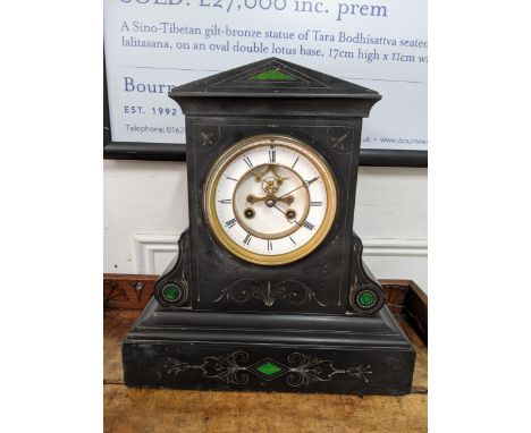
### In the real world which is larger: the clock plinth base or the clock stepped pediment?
clock plinth base

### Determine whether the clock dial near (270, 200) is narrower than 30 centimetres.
Yes

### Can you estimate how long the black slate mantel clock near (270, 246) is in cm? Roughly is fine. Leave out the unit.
43

